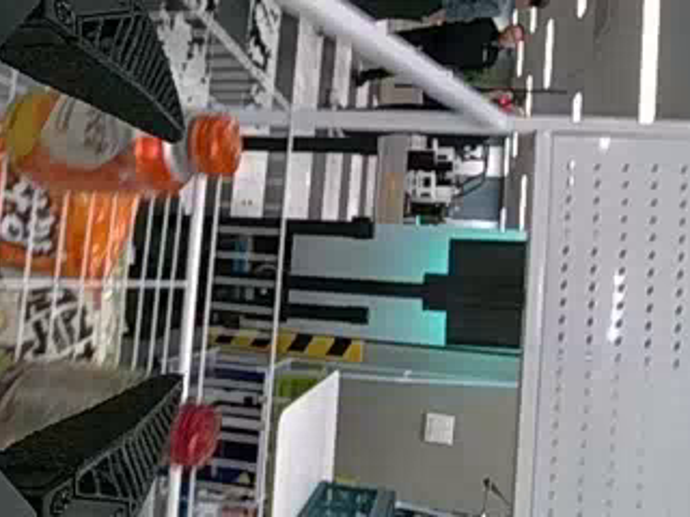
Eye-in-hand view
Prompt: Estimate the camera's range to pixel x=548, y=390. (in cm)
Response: approx. 41.7 cm

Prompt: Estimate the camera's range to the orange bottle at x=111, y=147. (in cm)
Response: approx. 26.7 cm

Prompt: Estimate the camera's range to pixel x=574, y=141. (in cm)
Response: approx. 42.6 cm

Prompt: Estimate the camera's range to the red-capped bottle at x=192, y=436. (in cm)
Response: approx. 27.1 cm

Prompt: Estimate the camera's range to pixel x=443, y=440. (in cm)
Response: approx. 202.5 cm

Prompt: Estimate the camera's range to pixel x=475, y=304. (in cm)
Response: approx. 133.3 cm

